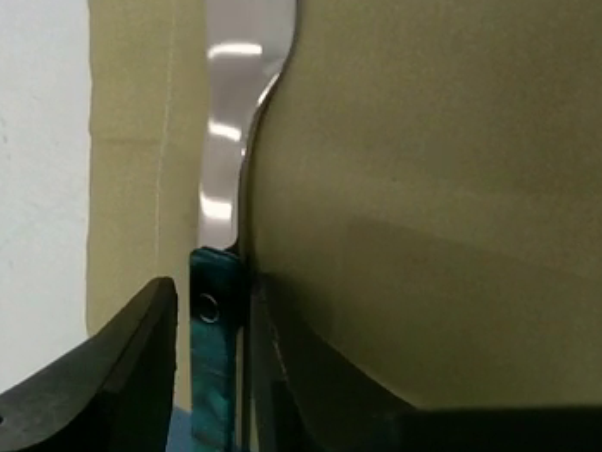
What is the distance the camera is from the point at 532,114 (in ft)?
0.360

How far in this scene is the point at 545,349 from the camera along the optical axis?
11.8cm

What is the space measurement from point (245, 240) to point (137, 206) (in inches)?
1.42

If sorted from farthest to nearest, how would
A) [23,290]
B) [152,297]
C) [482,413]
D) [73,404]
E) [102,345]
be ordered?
[23,290], [152,297], [102,345], [73,404], [482,413]

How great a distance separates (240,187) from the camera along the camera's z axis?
0.143 metres

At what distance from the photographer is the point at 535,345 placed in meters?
0.119

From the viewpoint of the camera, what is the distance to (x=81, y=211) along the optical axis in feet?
0.603

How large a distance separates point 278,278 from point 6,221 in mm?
108

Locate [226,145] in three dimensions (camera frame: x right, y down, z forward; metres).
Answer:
(-0.016, -0.017, 0.144)

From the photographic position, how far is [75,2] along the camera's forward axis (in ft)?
0.543

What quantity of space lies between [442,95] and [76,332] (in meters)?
0.133

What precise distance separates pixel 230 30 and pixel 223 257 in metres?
0.047

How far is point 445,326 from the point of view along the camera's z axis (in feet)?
0.418

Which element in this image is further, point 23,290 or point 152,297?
point 23,290

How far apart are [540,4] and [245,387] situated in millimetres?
98

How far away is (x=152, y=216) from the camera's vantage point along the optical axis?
165 millimetres

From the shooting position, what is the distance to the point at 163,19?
0.485 ft

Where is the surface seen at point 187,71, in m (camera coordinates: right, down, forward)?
(-0.025, -0.034, 0.148)

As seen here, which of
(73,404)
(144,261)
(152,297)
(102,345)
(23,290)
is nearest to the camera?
(73,404)

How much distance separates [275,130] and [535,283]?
0.057 meters

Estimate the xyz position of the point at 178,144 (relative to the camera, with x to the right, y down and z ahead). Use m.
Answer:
(-0.028, -0.019, 0.154)

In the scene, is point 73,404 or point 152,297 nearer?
point 73,404

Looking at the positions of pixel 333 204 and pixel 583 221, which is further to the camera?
pixel 333 204
